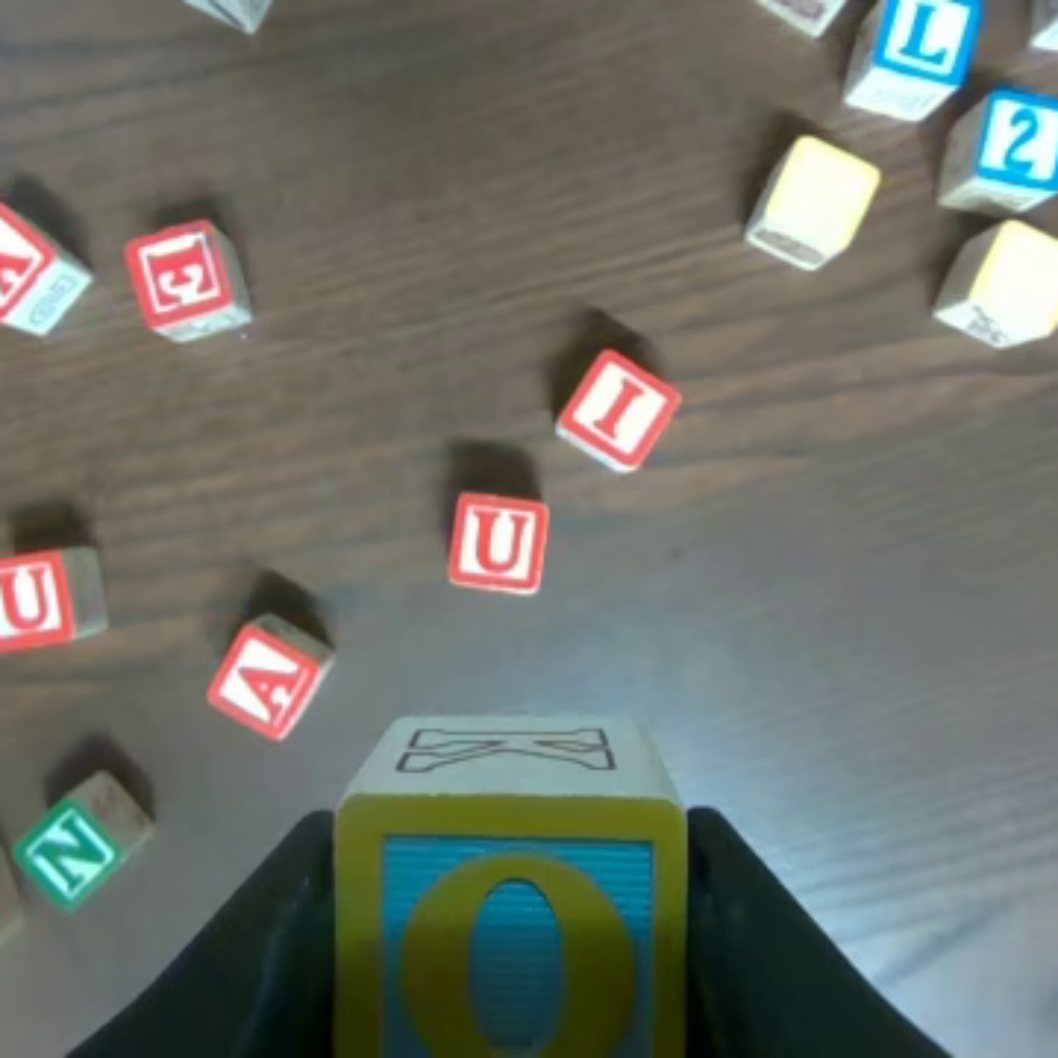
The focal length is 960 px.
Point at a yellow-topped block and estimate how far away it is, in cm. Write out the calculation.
Pixel: (815, 204)
Edge pixels: (769, 183), (856, 227)
Apparent size = √((856 - 769)² + (227 - 183)²) = 97 px
Actual size ≈ 3.2 cm
Depth = focal length · actual size / apparent size = 960 · 3.2 / 97 = 31.7 cm
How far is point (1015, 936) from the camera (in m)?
0.352
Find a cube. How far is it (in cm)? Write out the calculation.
Pixel: (506, 821)
Edge pixels: (333, 887), (686, 887)
Apparent size = 686 - 333 = 353 px
Actual size ≈ 2.9 cm
Depth = focal length · actual size / apparent size = 960 · 2.9 / 353 = 7.9 cm
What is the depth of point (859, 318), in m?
0.343
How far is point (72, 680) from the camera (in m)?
0.349
